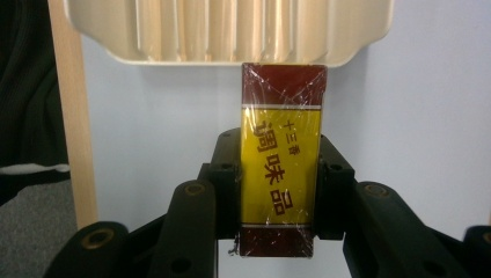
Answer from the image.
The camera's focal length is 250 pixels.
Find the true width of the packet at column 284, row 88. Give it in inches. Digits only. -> 1.0
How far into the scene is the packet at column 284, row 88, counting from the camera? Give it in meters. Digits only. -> 0.080
